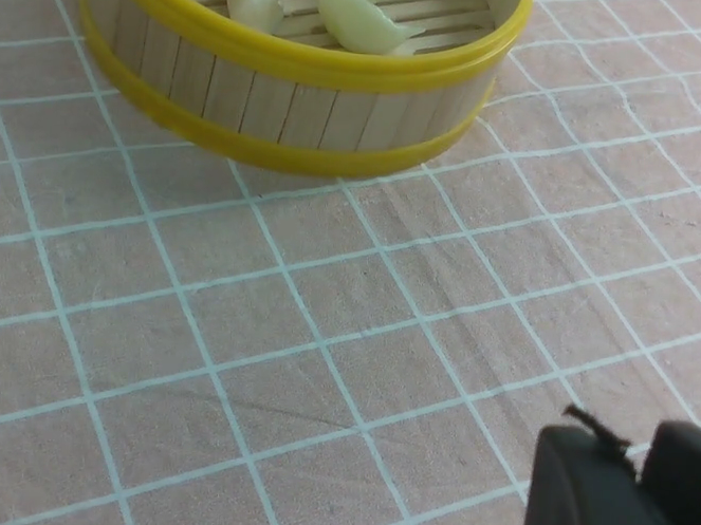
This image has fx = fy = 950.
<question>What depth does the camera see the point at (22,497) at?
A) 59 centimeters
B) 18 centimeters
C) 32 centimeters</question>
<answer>C) 32 centimeters</answer>
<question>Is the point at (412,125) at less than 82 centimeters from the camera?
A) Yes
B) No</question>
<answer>A) Yes</answer>
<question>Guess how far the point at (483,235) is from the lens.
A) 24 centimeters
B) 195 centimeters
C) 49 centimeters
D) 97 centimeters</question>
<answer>C) 49 centimeters</answer>
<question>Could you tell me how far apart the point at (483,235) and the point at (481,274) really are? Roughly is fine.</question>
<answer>3 centimeters</answer>
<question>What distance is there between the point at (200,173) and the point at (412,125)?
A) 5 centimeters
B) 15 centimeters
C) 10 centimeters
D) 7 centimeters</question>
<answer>C) 10 centimeters</answer>
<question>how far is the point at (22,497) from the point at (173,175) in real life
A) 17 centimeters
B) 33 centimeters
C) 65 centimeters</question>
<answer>A) 17 centimeters</answer>
